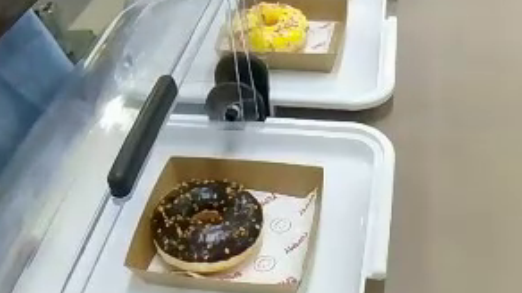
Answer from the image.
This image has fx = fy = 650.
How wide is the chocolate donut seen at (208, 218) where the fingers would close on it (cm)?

approx. 9.3 cm

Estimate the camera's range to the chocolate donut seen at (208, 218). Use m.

approx. 0.545 m

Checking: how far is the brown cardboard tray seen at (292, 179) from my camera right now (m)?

approx. 0.583 m

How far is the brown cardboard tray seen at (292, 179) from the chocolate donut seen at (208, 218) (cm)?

approx. 8.9 cm

